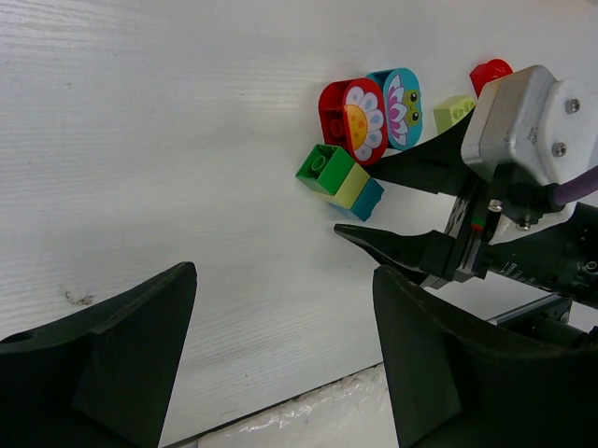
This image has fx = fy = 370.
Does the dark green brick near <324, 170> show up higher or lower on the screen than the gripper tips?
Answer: higher
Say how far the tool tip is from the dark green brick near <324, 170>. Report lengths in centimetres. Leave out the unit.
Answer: 12.9
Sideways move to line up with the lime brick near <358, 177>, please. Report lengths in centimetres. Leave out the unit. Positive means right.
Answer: 5.2
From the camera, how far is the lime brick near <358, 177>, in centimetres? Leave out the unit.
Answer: 27.7
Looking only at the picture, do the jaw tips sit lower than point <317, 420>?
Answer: no
